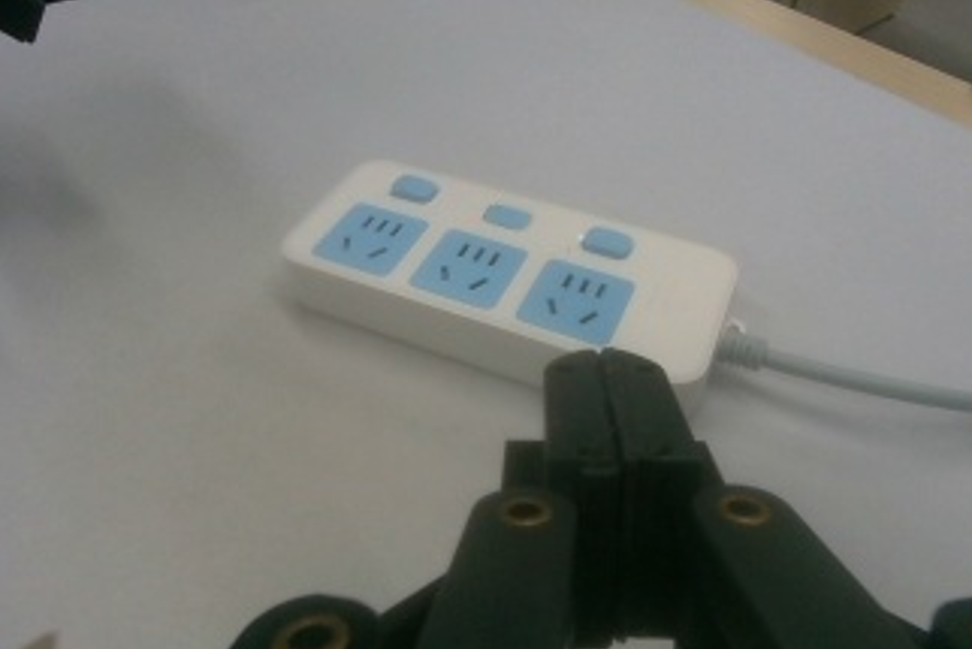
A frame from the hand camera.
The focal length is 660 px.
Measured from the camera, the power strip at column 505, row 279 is 23.8 cm away.
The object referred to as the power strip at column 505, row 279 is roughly 16.4 cm long.
